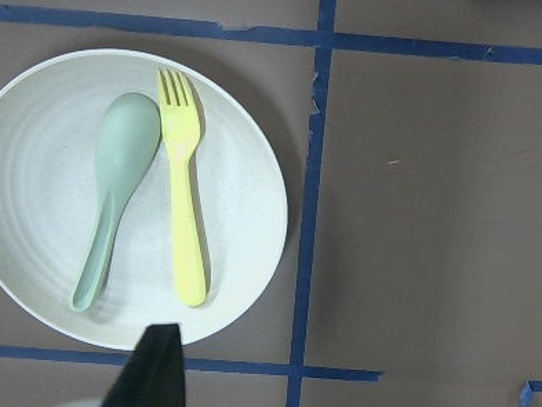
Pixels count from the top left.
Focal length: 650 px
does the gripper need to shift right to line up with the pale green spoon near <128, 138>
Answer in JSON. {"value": false}
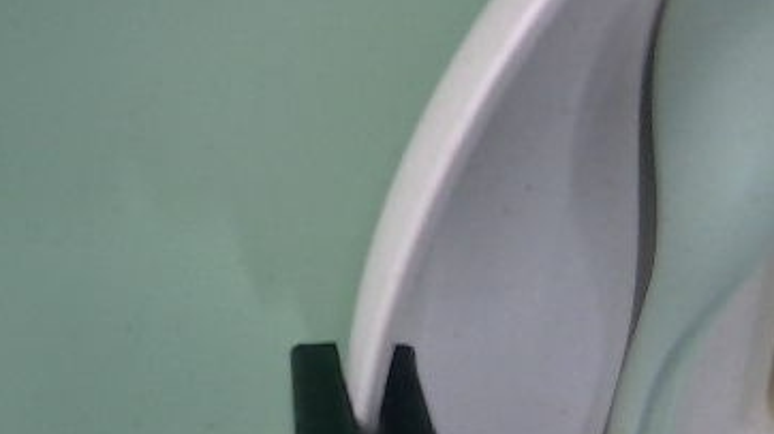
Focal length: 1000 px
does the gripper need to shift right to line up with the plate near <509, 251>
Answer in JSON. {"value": true}
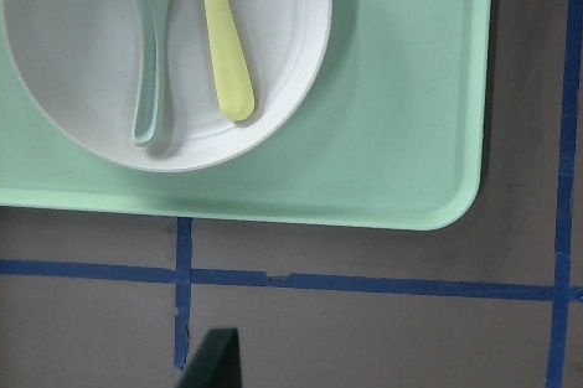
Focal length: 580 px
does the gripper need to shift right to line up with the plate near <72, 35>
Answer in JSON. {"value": false}
